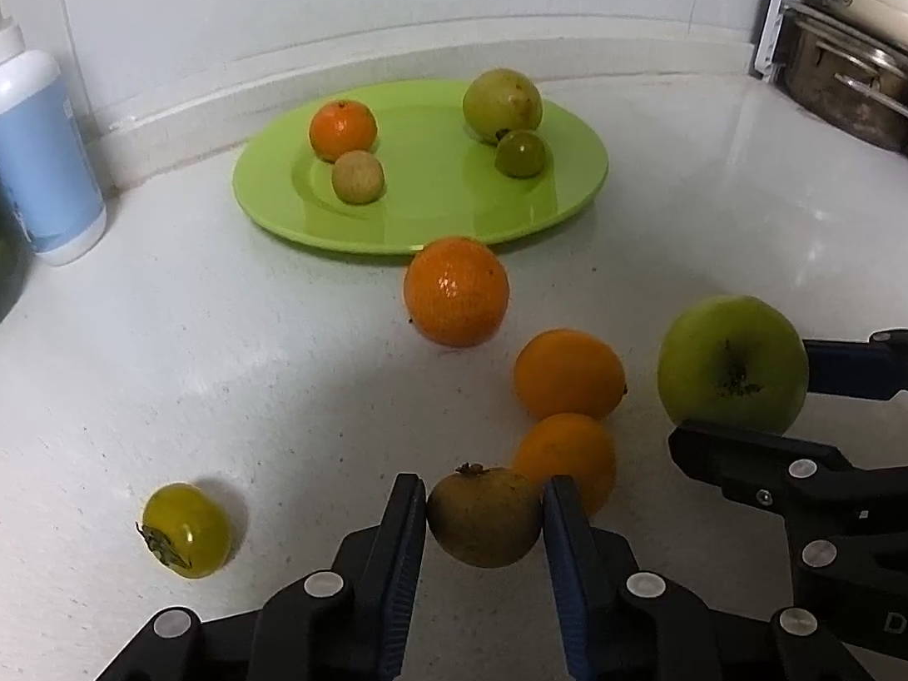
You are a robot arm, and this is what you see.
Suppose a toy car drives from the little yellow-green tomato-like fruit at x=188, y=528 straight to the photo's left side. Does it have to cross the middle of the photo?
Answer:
no
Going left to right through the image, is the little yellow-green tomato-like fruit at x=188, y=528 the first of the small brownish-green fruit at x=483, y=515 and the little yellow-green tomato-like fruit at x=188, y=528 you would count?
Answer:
yes
